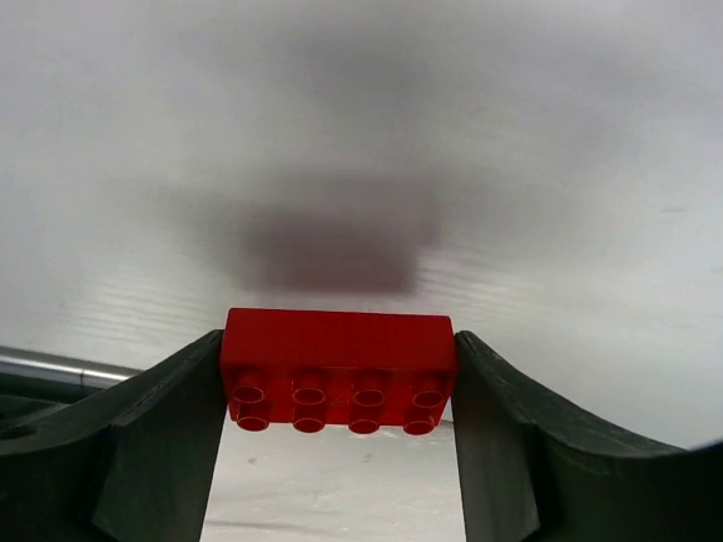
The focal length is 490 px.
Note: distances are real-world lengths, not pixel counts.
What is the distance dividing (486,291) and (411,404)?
5.0 cm

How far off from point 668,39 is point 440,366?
3.82 inches

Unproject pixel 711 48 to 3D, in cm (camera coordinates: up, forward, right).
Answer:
(5.4, 12.1, 8.5)

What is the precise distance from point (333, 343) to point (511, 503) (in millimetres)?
64

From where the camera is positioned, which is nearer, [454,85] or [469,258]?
[454,85]

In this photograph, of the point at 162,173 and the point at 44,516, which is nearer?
the point at 44,516

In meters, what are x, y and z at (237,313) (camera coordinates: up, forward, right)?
(-0.012, 0.137, -0.035)

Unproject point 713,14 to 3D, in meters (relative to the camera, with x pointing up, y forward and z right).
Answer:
(0.059, 0.116, 0.082)

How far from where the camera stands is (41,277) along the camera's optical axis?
0.153m

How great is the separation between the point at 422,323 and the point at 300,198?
5.0 centimetres

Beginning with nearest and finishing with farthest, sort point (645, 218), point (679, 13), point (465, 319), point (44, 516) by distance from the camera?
point (44, 516) → point (679, 13) → point (645, 218) → point (465, 319)

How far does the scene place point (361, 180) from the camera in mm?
138

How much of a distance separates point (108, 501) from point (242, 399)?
0.060 meters

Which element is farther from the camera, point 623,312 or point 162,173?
point 623,312

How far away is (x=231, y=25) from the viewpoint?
0.111 meters

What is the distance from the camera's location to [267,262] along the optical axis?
0.507 feet

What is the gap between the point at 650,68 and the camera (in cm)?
12.3

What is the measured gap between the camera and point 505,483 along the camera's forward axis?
86 mm

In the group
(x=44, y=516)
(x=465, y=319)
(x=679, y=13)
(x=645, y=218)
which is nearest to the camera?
(x=44, y=516)

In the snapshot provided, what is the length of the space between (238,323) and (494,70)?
93 mm

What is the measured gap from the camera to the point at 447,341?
136 millimetres

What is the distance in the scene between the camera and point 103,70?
11.5 cm

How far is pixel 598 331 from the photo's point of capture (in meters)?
0.184
